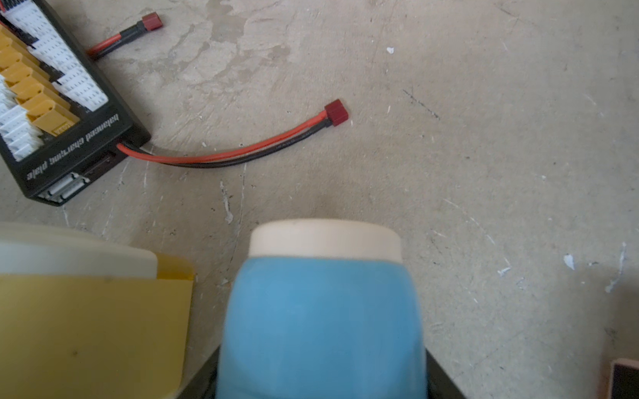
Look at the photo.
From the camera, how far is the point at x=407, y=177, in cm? 15.8 centimeters.
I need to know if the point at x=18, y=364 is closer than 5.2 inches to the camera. Yes.
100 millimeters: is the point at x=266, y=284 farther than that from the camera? No.
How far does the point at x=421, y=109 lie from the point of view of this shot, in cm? 17.2 centimeters.
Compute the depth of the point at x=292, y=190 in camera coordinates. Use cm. 15.7 centimeters.
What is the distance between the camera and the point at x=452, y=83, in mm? 178 millimeters.
